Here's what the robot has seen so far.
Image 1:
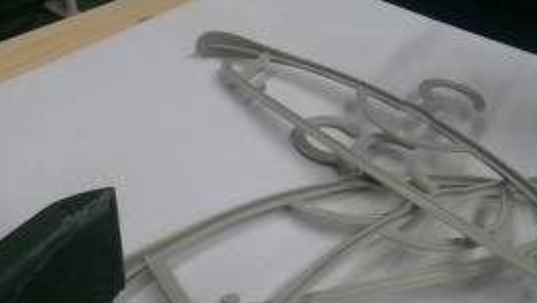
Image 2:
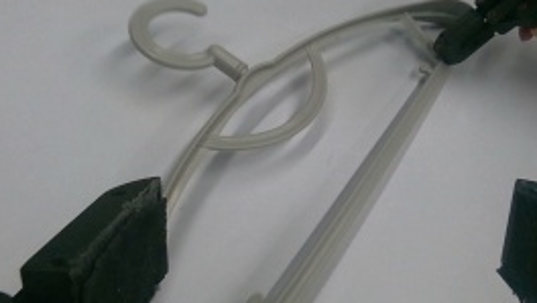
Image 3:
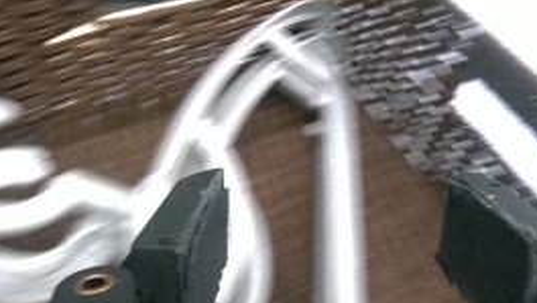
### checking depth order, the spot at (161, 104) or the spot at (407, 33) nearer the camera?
spot at (407, 33)

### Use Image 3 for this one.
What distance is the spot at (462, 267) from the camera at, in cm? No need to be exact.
9

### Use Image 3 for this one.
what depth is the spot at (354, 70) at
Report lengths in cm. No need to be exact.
33

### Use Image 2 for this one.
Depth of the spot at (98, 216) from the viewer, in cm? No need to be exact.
8

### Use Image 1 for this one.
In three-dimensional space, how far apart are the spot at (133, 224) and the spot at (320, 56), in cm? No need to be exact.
30

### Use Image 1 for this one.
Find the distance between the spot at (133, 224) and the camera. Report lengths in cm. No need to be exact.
30

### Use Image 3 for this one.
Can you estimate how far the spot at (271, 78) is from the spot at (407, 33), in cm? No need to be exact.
9

